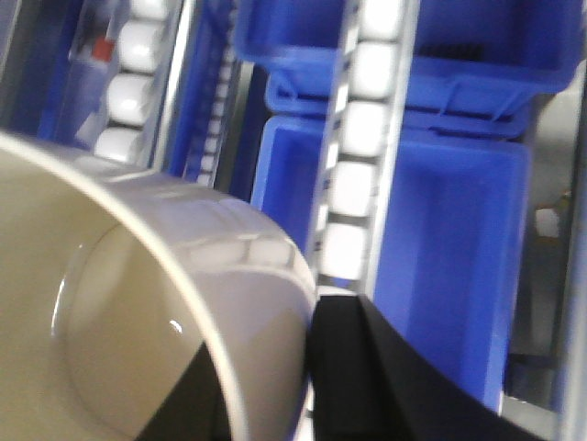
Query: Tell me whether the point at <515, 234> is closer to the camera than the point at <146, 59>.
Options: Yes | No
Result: No
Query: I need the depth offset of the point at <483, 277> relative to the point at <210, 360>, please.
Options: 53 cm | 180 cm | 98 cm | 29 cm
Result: 53 cm
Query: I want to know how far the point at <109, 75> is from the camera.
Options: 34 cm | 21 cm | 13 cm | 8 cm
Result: 34 cm
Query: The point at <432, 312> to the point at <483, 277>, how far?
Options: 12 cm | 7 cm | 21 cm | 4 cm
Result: 12 cm
